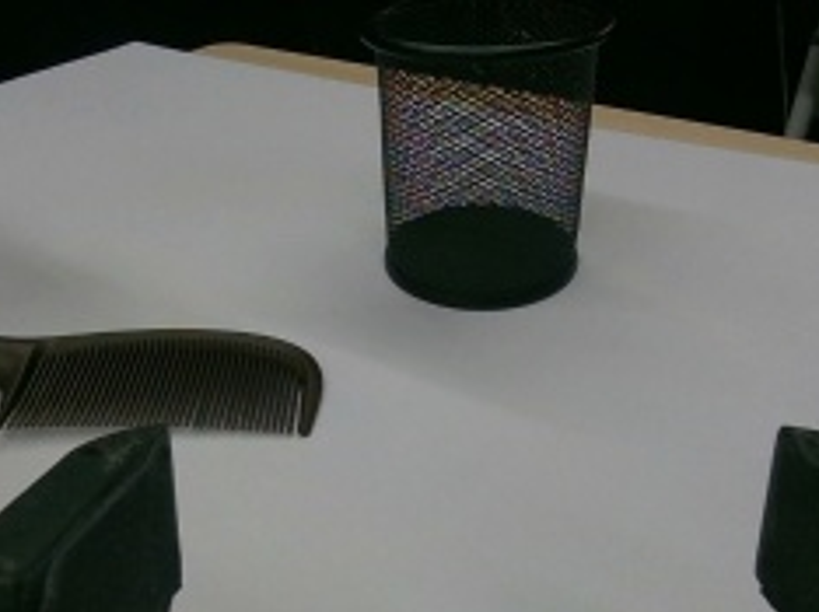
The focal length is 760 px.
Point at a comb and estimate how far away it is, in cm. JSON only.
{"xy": [215, 379], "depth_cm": 26.8}
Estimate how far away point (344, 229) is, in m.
0.360
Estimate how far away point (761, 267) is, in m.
0.319
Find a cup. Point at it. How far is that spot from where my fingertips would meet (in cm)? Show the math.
Where the fingertips would meet: at (460, 462), depth ≈ 11.2 cm
Cup: at (488, 61), depth ≈ 23.8 cm
Forward = object depth - fingertip depth = 23.8 - 11.2 = 12.6 cm
Right of the fingertips ≈ 1.9 cm
Down from the fingertips ≈ -11.9 cm
Total distance = sqrt(forward^2 + right^2 + down^2) = sqrt(12.6^2 + 1.9^2 + (-11.9)^2) = 17.4 cm
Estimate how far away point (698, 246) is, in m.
0.334
